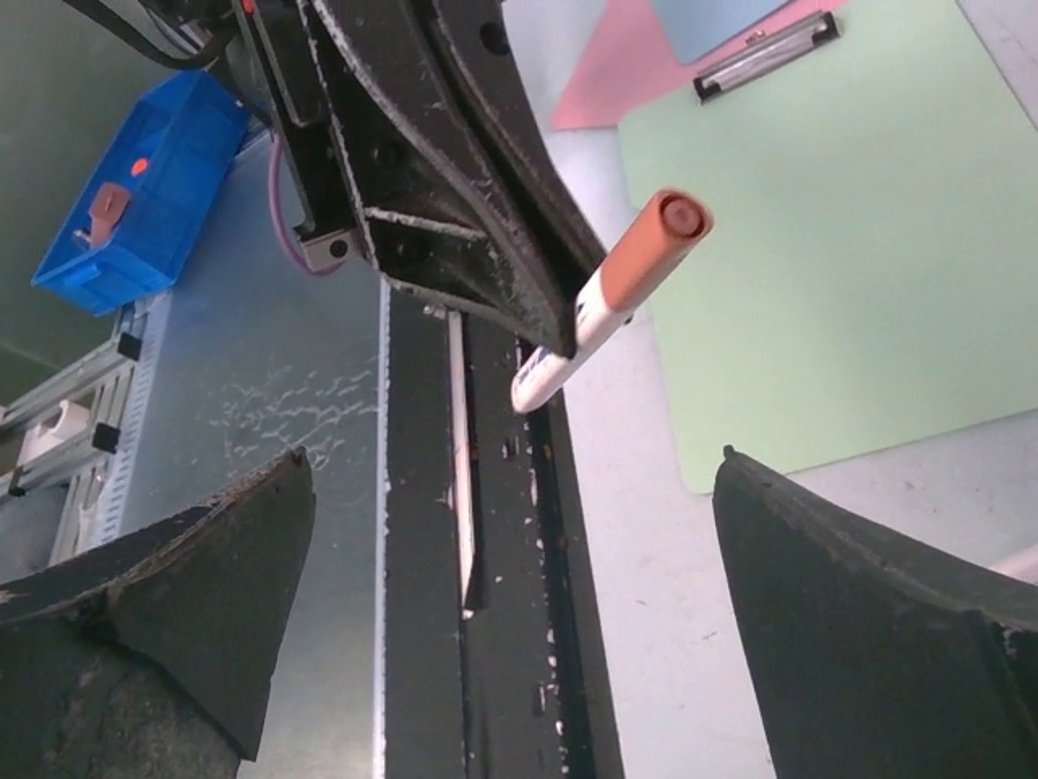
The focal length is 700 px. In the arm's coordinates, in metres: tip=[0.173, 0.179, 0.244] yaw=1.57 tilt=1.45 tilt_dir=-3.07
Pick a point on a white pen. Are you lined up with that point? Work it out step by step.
White pen: at (673, 223)
Spot straight below the gripper: (779, 649)
Gap right in the image ≈ 0.048 m (measured in the arm's xy plane; from this camera angle, the point appears left of the landing spot)
Gap up in the image ≈ 0.028 m
Image right, in the arm's axes = (cos(yaw), sin(yaw)) = (cos(1.57), sin(1.57)) = (0.001, 1.000)
Image up, in the arm's axes = (-sin(yaw), cos(yaw)) = (-1.000, 0.001)
Move = gap right × image right + gap up × image up = 0.048 × (0.001, 1.000) + 0.028 × (-1.000, 0.001) = (-0.028, 0.048) m
Target = tip + move = (0.173, 0.179) + (-0.028, 0.048) = (0.145, 0.227) m
Length of the move = √((-0.028)² + 0.048²) = 0.056 m
Lined up (within 0.02 m)? 0.056 ≥ 0.02, so no
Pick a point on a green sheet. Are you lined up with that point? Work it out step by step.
Green sheet: at (902, 301)
Spot straight below the gripper: (779, 649)
Gap right in the image ≈ 0.094 m
Gap up in the image ≈ 0.162 m
Image right, in the arm's axes = (cos(yaw), sin(yaw)) = (cos(1.57), sin(1.57)) = (0.001, 1.000)
Image up, in the arm's axes = (-sin(yaw), cos(yaw)) = (-1.000, 0.001)
Move = gap right × image right + gap up × image up = 0.094 × (0.001, 1.000) + 0.162 × (-1.000, 0.001) = (-0.162, 0.094) m
Target = tip + move = (0.173, 0.179) + (-0.162, 0.094) = (0.011, 0.273) m
Length of the move = √((-0.162)² + 0.094²) = 0.187 m
Lined up (within 0.02 m)? 0.187 ≥ 0.02, so no
